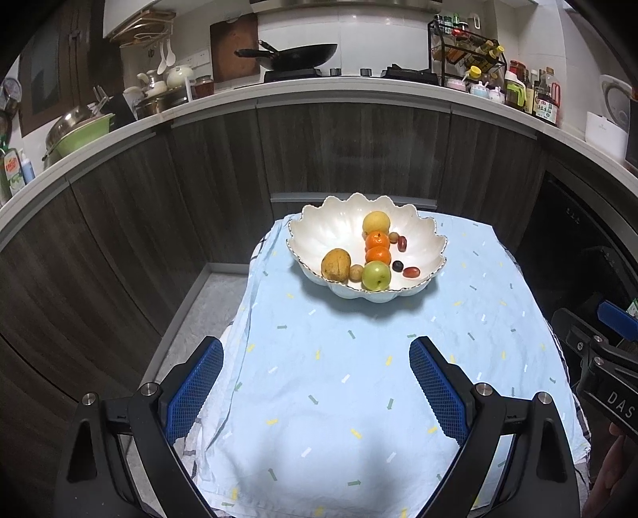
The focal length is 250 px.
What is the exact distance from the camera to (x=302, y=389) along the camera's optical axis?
284 mm

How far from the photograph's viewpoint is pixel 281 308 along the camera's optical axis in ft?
1.253

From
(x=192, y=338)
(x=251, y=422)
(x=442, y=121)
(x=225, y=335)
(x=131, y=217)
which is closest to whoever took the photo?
(x=251, y=422)

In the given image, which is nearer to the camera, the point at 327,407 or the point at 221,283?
the point at 327,407

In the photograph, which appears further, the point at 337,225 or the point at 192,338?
the point at 192,338

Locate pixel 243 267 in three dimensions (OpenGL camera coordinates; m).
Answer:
(-0.336, 0.017, -1.103)

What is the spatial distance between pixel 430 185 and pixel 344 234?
16.76 inches

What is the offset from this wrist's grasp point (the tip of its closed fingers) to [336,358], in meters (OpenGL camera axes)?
(0.027, -0.083, -0.185)

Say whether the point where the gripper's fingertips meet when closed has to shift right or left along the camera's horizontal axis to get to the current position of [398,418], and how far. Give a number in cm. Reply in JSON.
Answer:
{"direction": "right", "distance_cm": 9.9}

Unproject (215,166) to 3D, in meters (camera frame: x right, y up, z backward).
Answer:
(-0.361, 0.375, -0.768)

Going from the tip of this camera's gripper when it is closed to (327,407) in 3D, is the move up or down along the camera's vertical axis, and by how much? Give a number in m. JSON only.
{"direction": "down", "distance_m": 0.130}

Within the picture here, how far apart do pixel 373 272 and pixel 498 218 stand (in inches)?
28.54

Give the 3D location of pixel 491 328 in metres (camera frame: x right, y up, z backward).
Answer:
(0.286, -0.095, -0.320)

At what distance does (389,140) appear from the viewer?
63.9 cm

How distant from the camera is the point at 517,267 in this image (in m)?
0.412

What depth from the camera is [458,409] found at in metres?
0.061

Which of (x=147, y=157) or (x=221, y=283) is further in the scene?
(x=221, y=283)

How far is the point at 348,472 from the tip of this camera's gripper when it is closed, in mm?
202

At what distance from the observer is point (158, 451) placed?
0.041m

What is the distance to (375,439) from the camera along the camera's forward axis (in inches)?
8.98

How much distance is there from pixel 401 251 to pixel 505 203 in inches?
23.81

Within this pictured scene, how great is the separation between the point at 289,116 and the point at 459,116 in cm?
51.6

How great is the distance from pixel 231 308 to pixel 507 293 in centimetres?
98.8

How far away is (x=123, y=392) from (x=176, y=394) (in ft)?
2.774

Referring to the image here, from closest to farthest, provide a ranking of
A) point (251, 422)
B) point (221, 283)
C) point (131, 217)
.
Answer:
point (251, 422) < point (131, 217) < point (221, 283)

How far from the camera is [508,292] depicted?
36.3 cm

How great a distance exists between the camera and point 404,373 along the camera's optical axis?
290 millimetres
